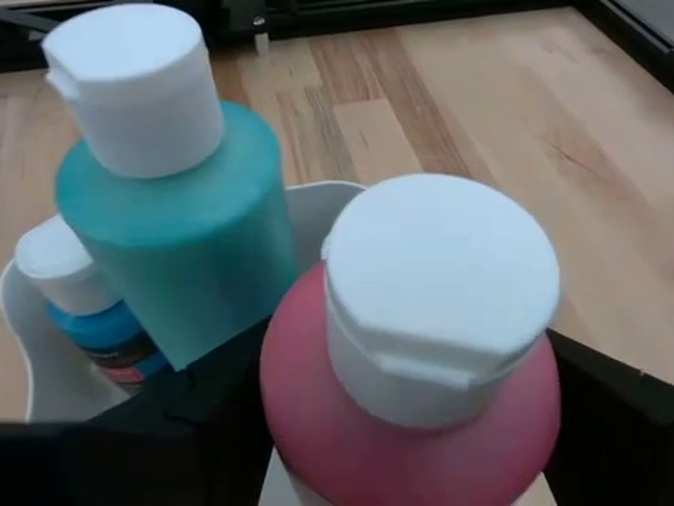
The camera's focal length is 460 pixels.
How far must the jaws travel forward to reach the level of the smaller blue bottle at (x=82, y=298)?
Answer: 2.9 centimeters
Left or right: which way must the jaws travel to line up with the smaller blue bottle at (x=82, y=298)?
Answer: left
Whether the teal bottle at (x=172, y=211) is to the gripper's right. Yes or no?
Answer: no
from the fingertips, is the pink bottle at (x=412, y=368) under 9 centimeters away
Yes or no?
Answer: yes
